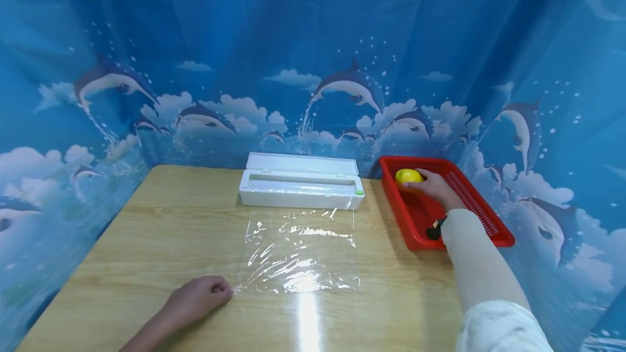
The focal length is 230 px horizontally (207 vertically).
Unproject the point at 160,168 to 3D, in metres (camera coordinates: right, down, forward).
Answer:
(-0.479, -0.028, 0.728)

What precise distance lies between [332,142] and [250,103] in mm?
255

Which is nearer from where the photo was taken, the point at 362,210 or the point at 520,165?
the point at 520,165

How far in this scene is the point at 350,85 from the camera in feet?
1.891

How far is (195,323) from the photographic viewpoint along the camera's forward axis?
432 millimetres

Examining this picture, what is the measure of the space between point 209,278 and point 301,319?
0.207 metres

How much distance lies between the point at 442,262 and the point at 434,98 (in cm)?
48.3

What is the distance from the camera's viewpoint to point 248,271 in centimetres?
52.6

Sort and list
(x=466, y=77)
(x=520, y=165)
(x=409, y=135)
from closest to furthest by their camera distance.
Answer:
(x=520, y=165), (x=466, y=77), (x=409, y=135)

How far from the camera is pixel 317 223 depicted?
2.137 ft

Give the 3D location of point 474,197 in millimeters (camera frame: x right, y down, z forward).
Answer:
(482, 71, 697)

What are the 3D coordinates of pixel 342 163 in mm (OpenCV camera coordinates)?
(90, -45, 728)

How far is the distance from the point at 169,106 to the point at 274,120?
0.272 meters

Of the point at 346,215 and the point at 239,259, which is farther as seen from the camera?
the point at 346,215

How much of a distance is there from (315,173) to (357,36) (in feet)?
1.262

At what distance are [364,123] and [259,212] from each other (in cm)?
40.5

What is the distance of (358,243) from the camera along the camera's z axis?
621 millimetres

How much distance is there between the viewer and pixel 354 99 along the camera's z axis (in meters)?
0.601

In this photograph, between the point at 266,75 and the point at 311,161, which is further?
the point at 311,161

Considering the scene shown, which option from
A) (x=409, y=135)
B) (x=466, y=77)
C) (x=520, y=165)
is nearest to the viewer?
(x=520, y=165)

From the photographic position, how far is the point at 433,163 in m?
0.758

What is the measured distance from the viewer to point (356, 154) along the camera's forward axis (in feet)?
2.419

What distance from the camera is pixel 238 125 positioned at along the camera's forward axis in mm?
653
